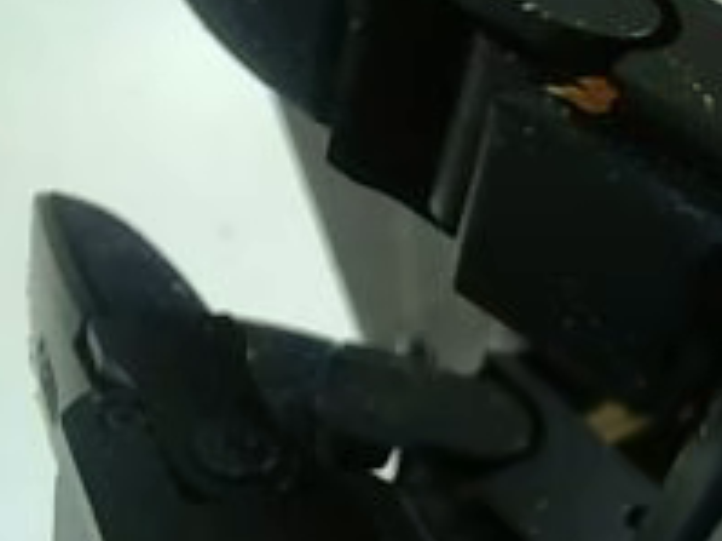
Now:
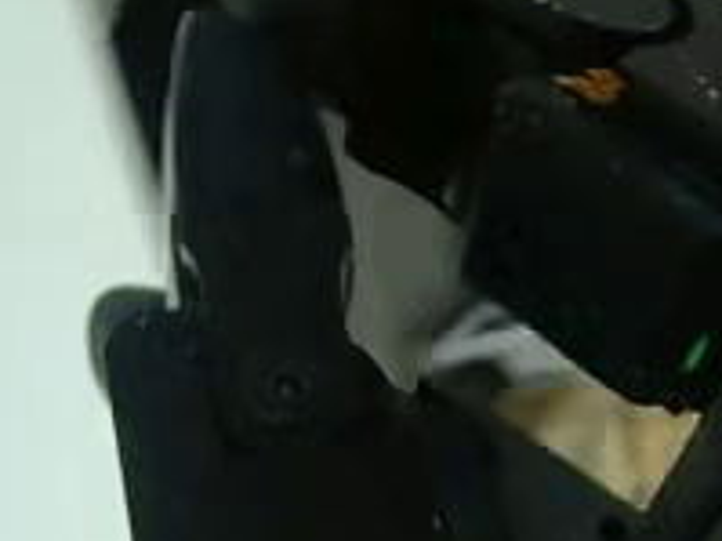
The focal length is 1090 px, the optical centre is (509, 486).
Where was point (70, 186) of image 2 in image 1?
[236, 176]
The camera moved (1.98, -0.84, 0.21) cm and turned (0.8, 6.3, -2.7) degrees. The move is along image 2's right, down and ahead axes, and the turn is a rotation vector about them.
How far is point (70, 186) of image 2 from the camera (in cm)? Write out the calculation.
Match in image 1: (236, 176)
Lens distortion: small
Without the rotation = (236, 176) rotated by (-0.8, -6.3, 2.7) degrees = (121, 166)
Disparity in x = 121 − 70 = 51 px
Pixels from centre = 121 − 509 = -388 px
Depth = (focal length × move right − pixels from centre × move ahead) ÷ disparity = (1090 × 1.98 − (-388) × 0.21) ÷ 51 = (2158.2 − (-81.48)) ÷ 51 = 2239.68 ÷ 51 = 43.9 cm
